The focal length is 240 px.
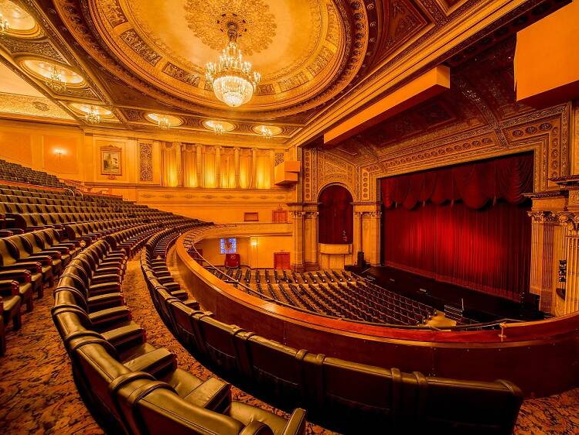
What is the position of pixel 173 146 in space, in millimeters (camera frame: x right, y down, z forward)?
(-5082, -3105, 10477)

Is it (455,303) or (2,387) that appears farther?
(455,303)

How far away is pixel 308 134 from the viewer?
369 inches

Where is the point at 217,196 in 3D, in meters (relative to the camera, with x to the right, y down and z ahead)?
(-3.32, -0.95, 11.04)

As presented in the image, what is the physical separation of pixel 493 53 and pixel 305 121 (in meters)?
5.72

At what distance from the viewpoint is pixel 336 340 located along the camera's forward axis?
148cm

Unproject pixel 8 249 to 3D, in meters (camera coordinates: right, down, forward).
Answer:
(-2.64, 0.30, 2.24)

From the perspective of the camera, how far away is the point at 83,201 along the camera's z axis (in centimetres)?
664

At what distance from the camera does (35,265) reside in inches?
79.6

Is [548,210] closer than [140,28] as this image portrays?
Yes

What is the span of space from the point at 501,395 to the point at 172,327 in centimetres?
204

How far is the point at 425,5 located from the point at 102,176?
11525 millimetres

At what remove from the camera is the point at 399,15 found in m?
4.16

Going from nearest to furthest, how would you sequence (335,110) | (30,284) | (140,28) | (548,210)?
(30,284)
(548,210)
(140,28)
(335,110)

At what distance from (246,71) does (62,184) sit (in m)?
7.07

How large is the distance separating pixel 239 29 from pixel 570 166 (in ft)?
25.1

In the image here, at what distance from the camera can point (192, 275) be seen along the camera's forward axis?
2794 mm

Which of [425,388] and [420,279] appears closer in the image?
[425,388]

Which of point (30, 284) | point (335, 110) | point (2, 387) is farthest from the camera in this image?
point (335, 110)

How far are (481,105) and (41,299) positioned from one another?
26.6 ft

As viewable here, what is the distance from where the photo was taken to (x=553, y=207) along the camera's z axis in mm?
4729

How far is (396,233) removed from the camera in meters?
9.58

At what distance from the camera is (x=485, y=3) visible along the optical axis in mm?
3466
